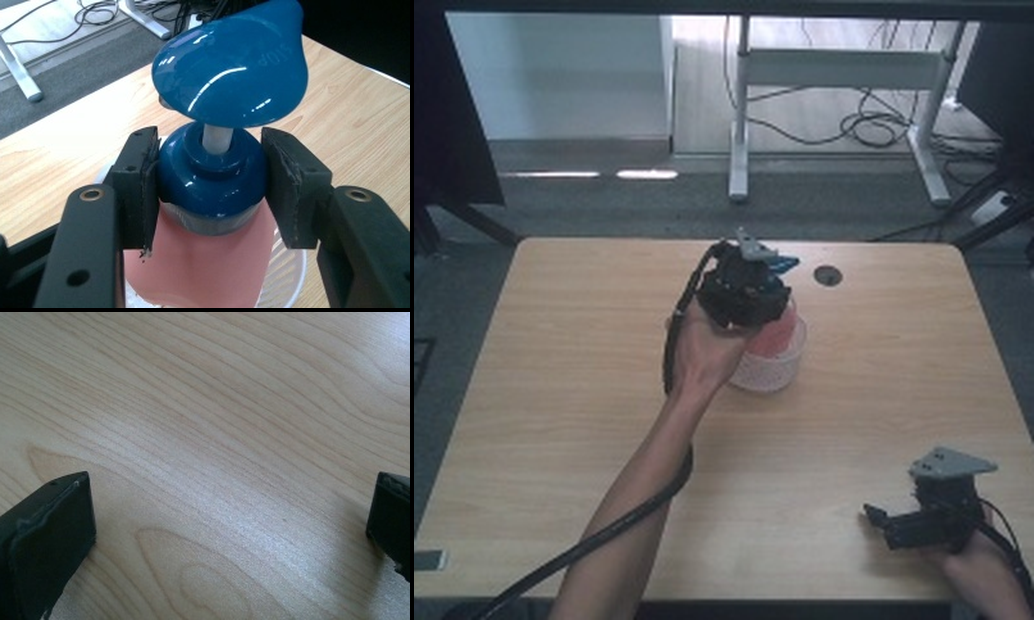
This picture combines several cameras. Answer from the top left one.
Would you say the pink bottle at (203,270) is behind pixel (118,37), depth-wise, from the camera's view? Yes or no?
No
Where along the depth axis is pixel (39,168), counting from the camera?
30.8 centimeters
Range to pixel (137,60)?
147.6 centimeters
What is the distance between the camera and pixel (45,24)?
167.6 centimeters
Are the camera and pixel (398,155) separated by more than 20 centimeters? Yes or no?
Yes
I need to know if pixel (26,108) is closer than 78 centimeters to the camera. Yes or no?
No
